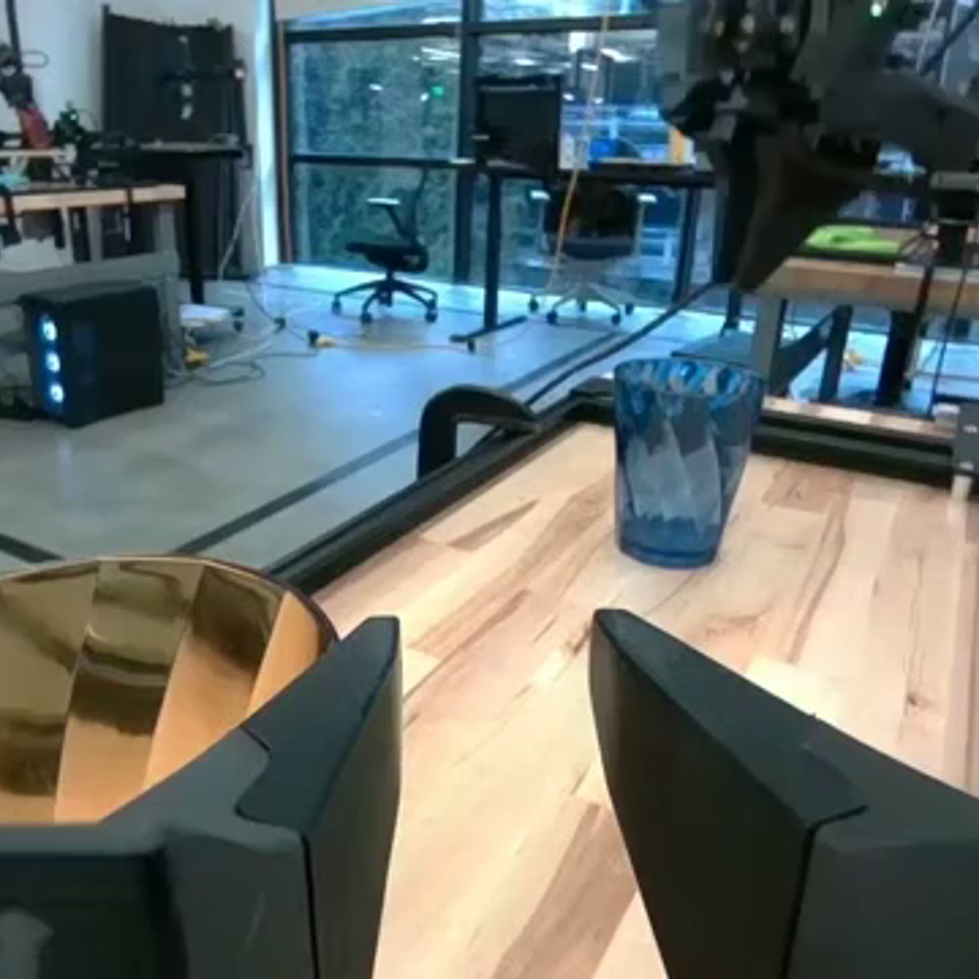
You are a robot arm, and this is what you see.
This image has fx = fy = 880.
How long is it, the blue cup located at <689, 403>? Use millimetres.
125 mm.
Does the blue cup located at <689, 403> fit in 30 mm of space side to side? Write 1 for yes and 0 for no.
0
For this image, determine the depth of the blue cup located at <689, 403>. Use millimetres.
Somewhere near 497 mm.
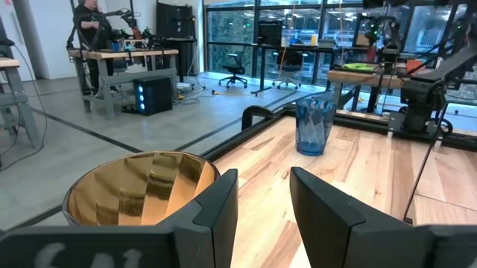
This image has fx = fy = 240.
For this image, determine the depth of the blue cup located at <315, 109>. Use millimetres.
Somewhere near 493 mm.
